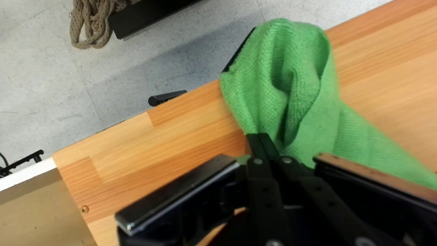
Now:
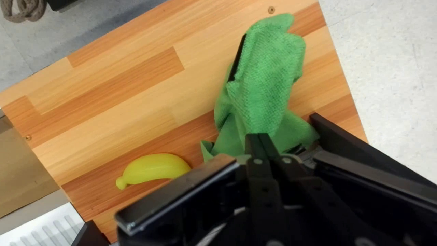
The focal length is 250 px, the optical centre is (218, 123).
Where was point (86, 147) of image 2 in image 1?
hidden
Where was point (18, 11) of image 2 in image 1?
[85, 38]
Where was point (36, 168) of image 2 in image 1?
[85, 227]
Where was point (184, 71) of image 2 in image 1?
hidden
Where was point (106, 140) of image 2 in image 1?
hidden
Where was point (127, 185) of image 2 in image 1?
out of view
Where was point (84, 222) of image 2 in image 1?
out of view
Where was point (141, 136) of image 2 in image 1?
hidden
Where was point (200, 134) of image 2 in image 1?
hidden
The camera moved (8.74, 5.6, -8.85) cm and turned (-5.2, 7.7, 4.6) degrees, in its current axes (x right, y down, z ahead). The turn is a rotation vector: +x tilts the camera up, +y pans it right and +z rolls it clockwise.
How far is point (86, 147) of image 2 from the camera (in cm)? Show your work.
Match in image 1: hidden, so can't triangulate
Depth by eye: about 33.0 cm
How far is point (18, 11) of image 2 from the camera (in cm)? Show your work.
Match in image 1: (85, 38)
Lens distortion: small
Corrected for the turn = (85, 38) rotated by (5.2, -7.7, -4.6) degrees = (24, 17)
Shift in x = 24 - 18 = 6 px, too small to triangulate
Depth by eye: about 82.5 cm
